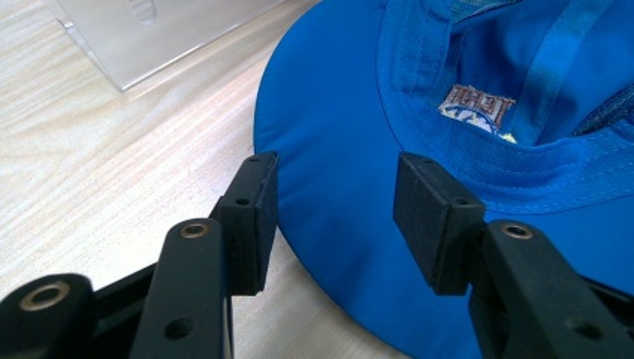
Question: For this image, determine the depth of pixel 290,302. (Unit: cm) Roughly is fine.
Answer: About 12 cm.

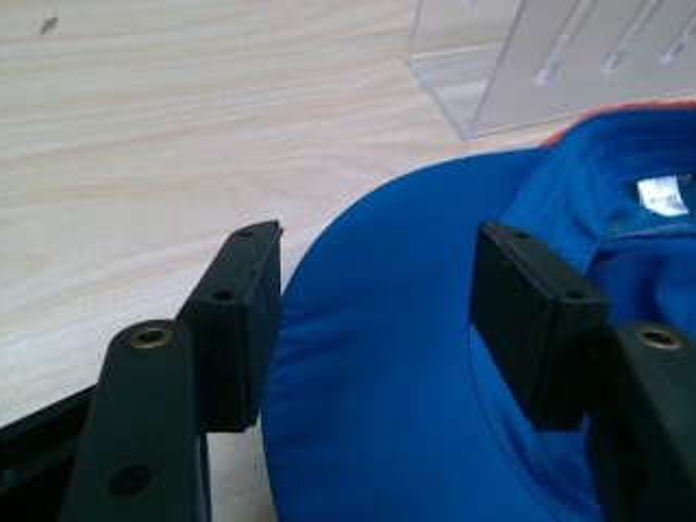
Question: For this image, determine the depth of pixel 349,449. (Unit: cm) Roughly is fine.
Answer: About 13 cm.

